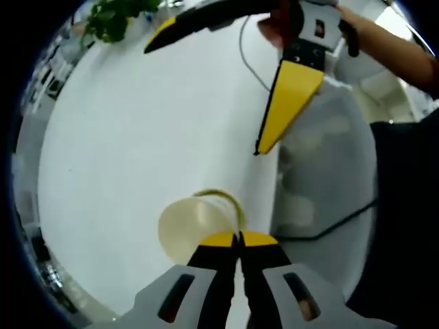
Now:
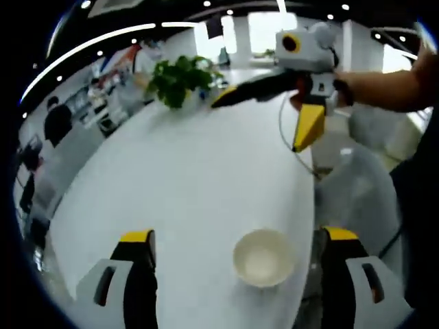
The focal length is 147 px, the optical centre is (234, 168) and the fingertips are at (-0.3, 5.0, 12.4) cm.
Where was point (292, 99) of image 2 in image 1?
[262, 24]
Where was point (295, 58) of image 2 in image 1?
out of view
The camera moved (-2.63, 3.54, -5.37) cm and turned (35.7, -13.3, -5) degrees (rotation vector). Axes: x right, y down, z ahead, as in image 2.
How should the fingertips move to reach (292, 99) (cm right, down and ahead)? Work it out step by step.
Same point in image 1: (262, 24)
Lens distortion: too large to triangulate
Depth ≈ 20.1 cm
Right of the camera ≈ 9.2 cm
Down from the camera ≈ -10.9 cm
From the fingertips = (right, down, depth) - fingertips = (9.2, -10.9, 20.1) - (-0.3, 5.0, 12.4) = (9.5, -15.9, 7.7) cm
If I closed now, would that point be between the fingertips? no
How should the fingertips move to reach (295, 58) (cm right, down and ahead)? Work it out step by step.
Same point in image 1: out of view, so can't triangulate
Depth ≈ 13.9 cm
Right of the camera ≈ 8.0 cm
Down from the camera ≈ -14.5 cm
From the fingertips = (right, down, depth) - fingertips = (8.0, -14.5, 13.9) - (-0.3, 5.0, 12.4) = (8.3, -19.5, 1.5) cm
If I closed now, would that point be between the fingertips? no
